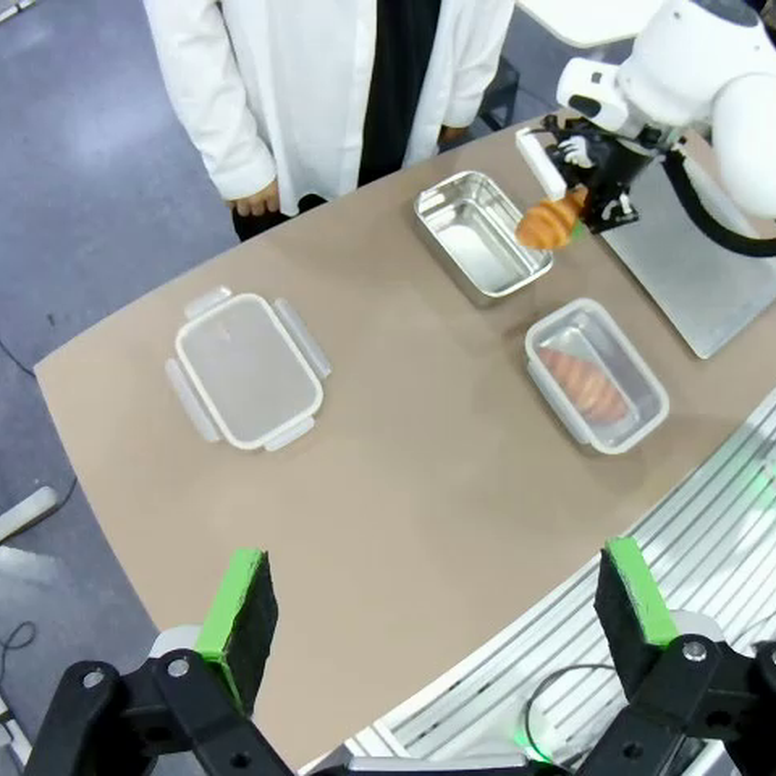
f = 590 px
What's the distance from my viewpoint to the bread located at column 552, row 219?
About 64.3 centimeters
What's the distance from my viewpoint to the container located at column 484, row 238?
About 81.5 centimeters
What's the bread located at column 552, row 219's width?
About 5.7 centimeters
